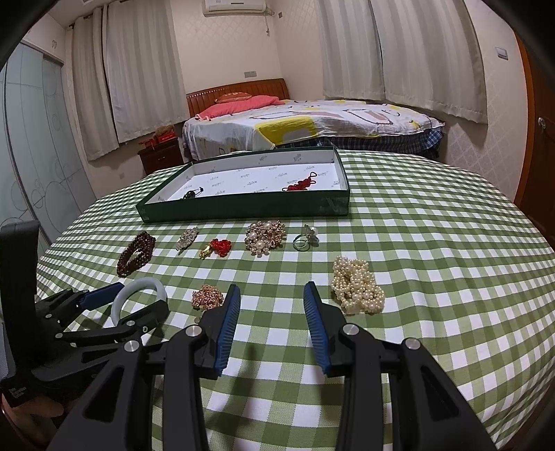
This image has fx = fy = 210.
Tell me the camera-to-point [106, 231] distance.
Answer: Approx. 1.1 feet
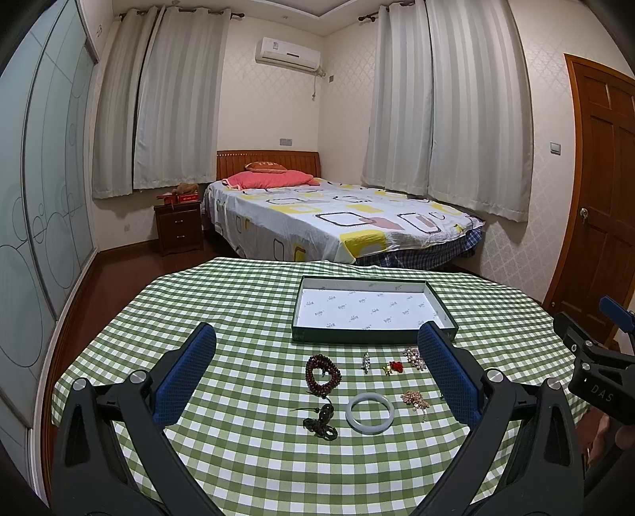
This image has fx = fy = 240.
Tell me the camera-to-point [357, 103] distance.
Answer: Approx. 8.0 feet
